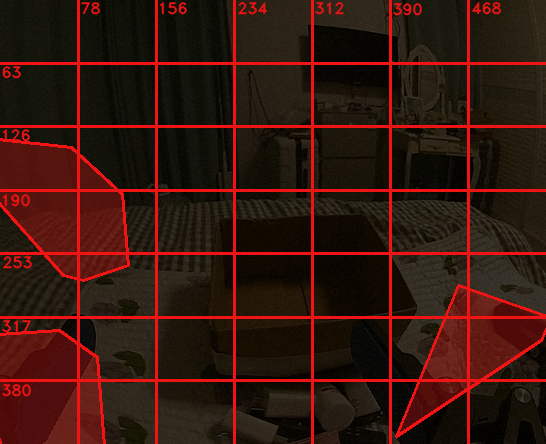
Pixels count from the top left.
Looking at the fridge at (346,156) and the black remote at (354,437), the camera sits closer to the black remote.
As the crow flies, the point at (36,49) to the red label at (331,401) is 65.5 inches.
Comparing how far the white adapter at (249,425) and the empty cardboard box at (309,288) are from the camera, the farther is the empty cardboard box.
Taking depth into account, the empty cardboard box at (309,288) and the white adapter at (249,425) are 9.5 inches apart.
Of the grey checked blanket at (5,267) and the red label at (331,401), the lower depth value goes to the red label.
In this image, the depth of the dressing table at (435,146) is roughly 75.8 inches.
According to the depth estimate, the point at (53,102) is 46.2 inches from the camera.
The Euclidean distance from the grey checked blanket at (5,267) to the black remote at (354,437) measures 22.7 inches.
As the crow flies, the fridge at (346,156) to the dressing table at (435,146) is 26.6 inches.
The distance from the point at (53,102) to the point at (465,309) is 68.2 inches.
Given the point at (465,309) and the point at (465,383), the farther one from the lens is the point at (465,309).
